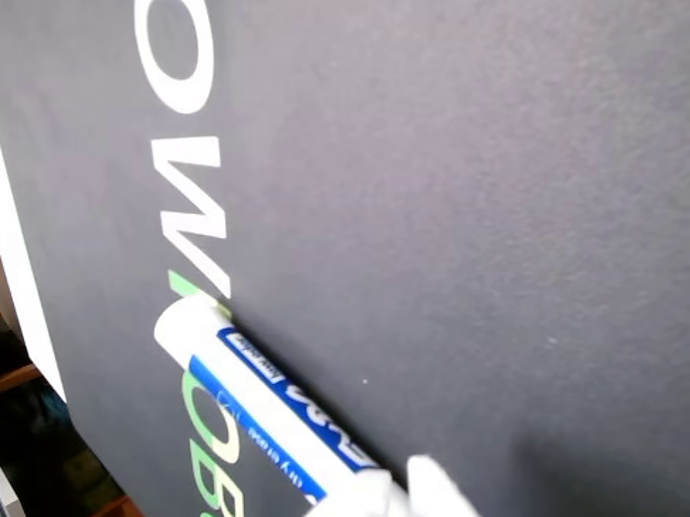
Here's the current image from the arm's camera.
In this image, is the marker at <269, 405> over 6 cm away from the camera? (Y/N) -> Y
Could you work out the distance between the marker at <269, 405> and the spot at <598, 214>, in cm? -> Best guess: 9.3 cm.
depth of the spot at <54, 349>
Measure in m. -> 0.334 m, roughly.
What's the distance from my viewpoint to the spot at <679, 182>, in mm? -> Its depth is about 62 mm.
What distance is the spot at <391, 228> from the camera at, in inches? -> I'd say 3.9 in.
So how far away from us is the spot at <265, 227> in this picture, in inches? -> It's about 5.1 in away.
